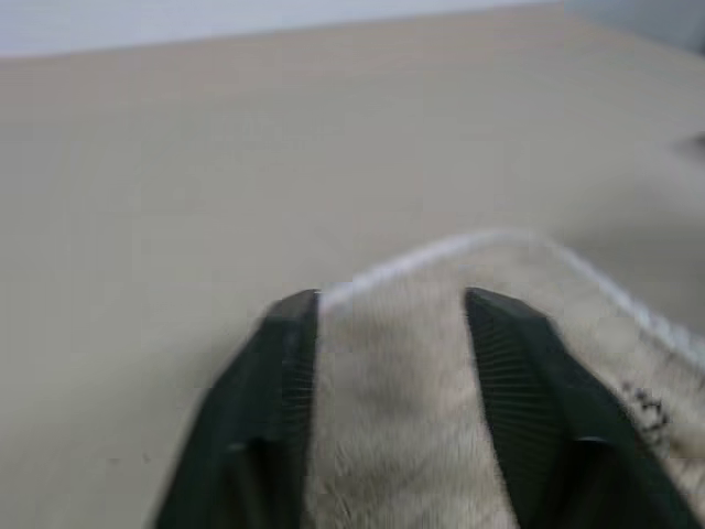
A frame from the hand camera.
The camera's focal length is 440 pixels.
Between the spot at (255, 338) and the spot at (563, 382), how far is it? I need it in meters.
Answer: distance from the spot at (563, 382) to the spot at (255, 338) is roughly 0.051 meters
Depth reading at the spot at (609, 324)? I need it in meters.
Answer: The z-distance from the camera to the spot at (609, 324) is 0.225 meters.
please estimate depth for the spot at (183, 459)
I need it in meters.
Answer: The distance between the lens and the spot at (183, 459) is 0.063 meters.
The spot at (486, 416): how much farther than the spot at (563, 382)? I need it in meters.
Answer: The extra depth of the spot at (486, 416) over the spot at (563, 382) is 0.022 meters.
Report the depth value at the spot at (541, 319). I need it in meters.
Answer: From the lens, the spot at (541, 319) is about 0.080 meters away.
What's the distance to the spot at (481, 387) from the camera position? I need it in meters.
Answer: The camera is separated from the spot at (481, 387) by 0.093 meters.
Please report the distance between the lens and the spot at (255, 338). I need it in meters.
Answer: The spot at (255, 338) appears at a camera distance of 0.075 meters.
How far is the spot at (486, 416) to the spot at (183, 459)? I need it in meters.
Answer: The spot at (486, 416) and the spot at (183, 459) sit about 0.058 meters from each other.
